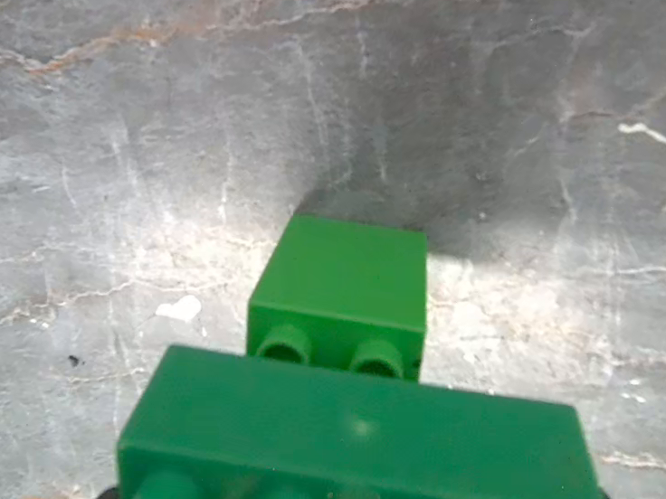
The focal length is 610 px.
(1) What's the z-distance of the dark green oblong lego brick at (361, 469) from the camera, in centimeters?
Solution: Maybe 8.2 cm.
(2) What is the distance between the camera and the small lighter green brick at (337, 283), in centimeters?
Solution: Maybe 11.6 cm.
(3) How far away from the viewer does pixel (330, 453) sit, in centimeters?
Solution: Its depth is about 8.4 cm.
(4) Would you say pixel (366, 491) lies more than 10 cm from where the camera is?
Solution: no
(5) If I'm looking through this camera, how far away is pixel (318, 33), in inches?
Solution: Pixel (318, 33) sits about 4.9 in away.
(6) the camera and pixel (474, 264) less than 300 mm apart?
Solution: yes
